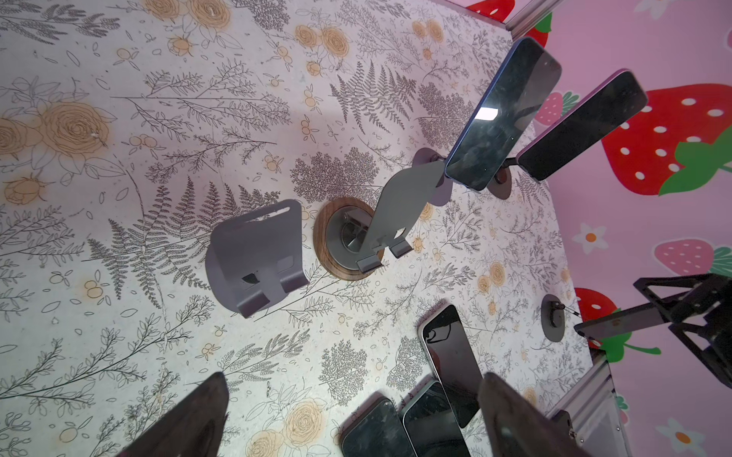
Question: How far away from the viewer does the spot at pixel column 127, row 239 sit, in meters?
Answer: 0.214

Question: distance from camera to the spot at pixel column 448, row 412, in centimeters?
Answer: 33.4

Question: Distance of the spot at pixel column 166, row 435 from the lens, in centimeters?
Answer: 6.4

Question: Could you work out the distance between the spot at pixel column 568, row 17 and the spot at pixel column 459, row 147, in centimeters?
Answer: 52.0

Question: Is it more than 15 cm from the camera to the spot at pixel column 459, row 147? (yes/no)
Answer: Yes.

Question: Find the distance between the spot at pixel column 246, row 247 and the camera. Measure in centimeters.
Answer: 16.7

